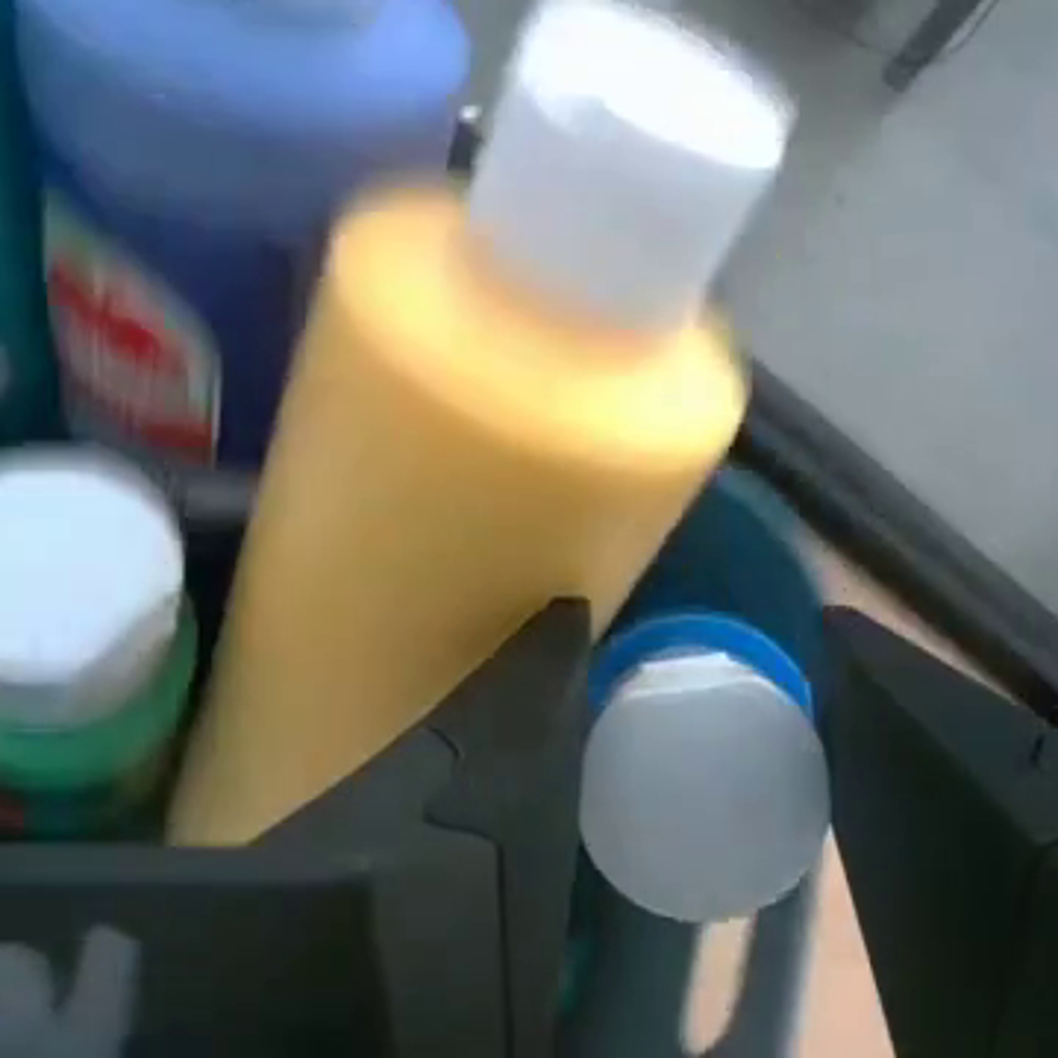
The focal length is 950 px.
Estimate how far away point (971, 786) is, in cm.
6.6
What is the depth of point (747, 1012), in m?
0.149
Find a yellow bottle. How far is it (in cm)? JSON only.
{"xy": [512, 401], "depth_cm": 9.1}
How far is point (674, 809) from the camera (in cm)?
9.7
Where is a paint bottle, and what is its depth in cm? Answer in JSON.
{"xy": [227, 107], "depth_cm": 9.5}
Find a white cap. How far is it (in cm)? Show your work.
Pixel: (630, 151)
Edge pixels: (501, 103), (743, 224)
Span in the image = √((743 − 501)² + (224 − 103)²) = 271 px
True span ≈ 2.6 cm
Distance = focal length × true span ÷ span in the image = 950 × 2.6 ÷ 271 = 9.1 cm
